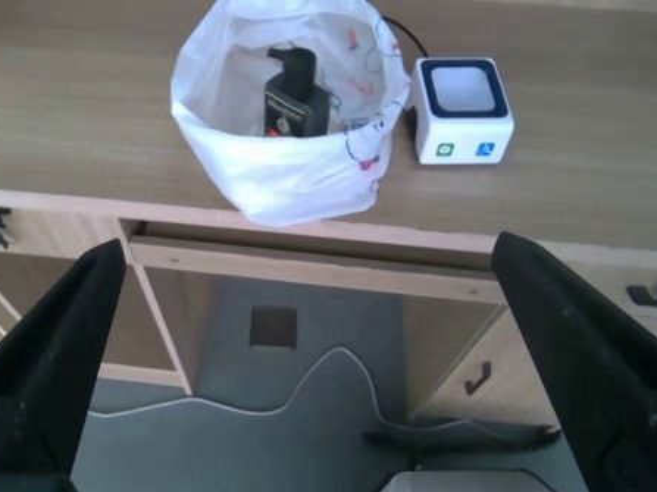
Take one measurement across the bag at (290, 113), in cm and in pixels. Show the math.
Real span ≈ 22.4 cm
Endpoints: (172, 113), (400, 113)
Span in pixels = 400 - 172 = 228 px
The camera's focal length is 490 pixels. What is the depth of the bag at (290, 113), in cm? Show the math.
Depth = focal length · real span / span in pixels = 490 · 22.4 / 228 = 48.1 cm
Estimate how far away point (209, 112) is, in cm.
52.3
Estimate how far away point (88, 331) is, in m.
0.107
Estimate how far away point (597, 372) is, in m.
0.089
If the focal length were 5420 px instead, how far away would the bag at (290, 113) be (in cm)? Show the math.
Depth = focal length · real span / span in pixels = 5420 · 22.4 / 228 = 532.5 cm
